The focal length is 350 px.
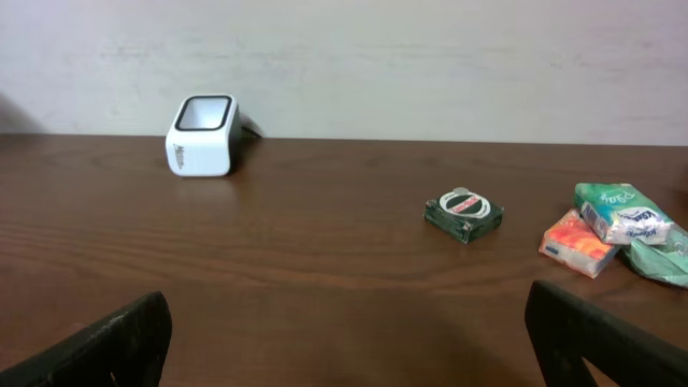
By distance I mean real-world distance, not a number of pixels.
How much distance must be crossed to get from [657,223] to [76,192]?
0.672m

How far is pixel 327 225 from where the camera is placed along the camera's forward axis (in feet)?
1.337

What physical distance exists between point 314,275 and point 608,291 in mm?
271

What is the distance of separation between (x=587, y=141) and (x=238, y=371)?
0.644m

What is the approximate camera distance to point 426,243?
377 mm

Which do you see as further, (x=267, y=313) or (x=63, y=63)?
(x=63, y=63)

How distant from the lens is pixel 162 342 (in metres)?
0.090

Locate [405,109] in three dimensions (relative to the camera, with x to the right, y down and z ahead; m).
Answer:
(0.110, -0.140, 0.589)

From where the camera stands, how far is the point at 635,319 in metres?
0.290

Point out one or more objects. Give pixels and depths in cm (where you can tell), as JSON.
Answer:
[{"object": "orange packet", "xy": [577, 242], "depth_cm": 33.4}, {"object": "white ring", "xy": [466, 211]}, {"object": "green-and-white packet", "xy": [617, 213], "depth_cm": 32.6}, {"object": "pale wall", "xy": [431, 65], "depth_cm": 55.1}]

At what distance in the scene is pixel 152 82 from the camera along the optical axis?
596mm

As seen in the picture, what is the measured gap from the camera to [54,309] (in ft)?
1.003

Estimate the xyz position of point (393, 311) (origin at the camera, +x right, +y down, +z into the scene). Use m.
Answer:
(0.046, 0.103, 0.301)

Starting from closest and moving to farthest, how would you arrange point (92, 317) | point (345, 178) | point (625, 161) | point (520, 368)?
point (520, 368), point (92, 317), point (345, 178), point (625, 161)

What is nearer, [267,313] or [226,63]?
[267,313]

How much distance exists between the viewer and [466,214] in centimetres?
38.1

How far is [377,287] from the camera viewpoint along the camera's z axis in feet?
1.064

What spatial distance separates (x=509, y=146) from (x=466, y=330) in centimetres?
41.0
